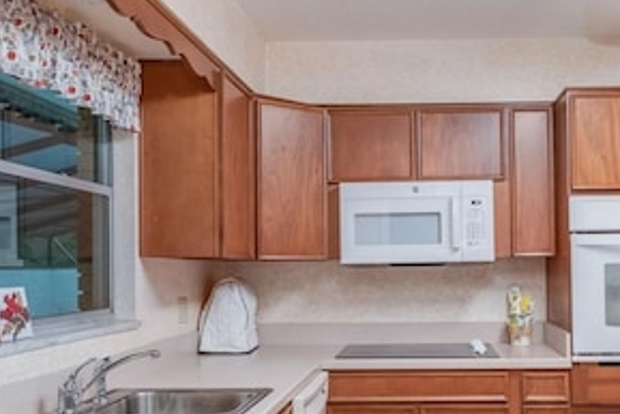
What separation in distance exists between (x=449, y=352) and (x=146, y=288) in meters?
1.37

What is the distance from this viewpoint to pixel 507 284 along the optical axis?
3.43 m

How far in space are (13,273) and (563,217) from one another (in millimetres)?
2236

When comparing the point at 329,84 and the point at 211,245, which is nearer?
the point at 211,245

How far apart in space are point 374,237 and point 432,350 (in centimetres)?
60

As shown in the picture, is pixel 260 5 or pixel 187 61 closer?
pixel 187 61

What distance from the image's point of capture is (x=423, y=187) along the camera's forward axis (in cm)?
315

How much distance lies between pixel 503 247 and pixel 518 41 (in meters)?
1.10

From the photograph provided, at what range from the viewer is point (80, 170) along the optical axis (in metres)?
2.58

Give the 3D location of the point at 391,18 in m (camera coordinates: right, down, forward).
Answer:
(0.39, -0.88, 3.24)

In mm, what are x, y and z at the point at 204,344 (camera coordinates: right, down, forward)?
(-468, 626, 3098)

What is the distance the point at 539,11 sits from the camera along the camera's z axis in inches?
122

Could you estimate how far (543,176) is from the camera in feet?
10.4

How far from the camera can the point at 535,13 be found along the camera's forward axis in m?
3.12

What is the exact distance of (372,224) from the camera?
3172 millimetres

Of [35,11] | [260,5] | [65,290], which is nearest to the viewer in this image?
[35,11]

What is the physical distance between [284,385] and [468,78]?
198 centimetres

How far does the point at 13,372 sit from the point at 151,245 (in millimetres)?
938

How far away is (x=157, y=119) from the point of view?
2782 millimetres

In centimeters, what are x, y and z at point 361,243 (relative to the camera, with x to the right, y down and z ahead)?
(25, 17, 316)

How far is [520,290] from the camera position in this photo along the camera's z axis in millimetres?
3388

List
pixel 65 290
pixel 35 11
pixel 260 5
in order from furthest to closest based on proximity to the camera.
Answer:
1. pixel 260 5
2. pixel 65 290
3. pixel 35 11

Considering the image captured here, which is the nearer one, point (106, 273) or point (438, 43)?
point (106, 273)
